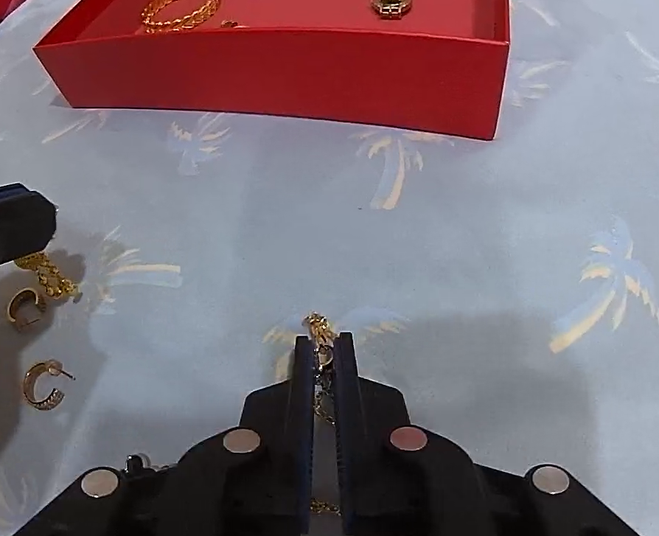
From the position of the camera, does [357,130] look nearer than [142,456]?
No

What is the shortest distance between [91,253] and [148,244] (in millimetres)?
26

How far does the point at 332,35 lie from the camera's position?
150mm

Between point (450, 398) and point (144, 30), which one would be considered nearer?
point (450, 398)

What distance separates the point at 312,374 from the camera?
109mm

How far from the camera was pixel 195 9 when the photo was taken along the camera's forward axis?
10.44 inches

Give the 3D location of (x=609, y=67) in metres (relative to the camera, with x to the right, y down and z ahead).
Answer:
(0.150, -0.104, 0.192)

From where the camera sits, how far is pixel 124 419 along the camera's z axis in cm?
12.5

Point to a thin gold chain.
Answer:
[322,341]

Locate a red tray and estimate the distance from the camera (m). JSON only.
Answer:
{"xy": [293, 83], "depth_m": 0.178}

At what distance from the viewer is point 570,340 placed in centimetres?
12.4

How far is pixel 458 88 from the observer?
15.7 cm

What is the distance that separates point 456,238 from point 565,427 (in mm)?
72

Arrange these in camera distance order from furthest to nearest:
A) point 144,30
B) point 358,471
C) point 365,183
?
point 144,30
point 365,183
point 358,471

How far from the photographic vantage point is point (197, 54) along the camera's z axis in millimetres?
175

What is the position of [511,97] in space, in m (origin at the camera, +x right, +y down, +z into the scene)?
(0.084, -0.077, 0.188)

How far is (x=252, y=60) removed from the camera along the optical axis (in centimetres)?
17.1

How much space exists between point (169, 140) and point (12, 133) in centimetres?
13.1

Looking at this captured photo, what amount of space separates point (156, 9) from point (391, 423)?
12.44 inches
